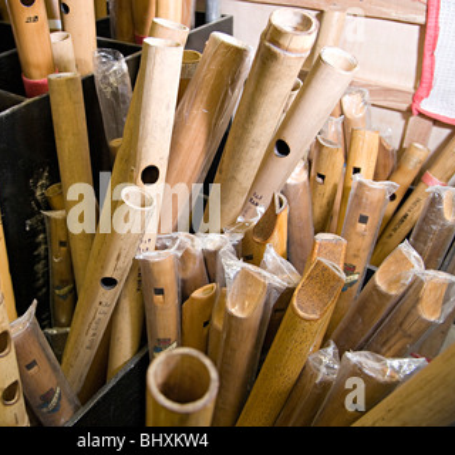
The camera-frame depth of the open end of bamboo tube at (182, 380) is 39.2 centimetres.
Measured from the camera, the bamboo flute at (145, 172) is 54.8 centimetres away.
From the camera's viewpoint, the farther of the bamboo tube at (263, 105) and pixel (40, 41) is pixel (40, 41).
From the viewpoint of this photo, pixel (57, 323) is 81.3 centimetres away.
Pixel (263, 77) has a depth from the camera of 51.2 centimetres.
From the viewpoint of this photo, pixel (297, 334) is 49.3 centimetres away.
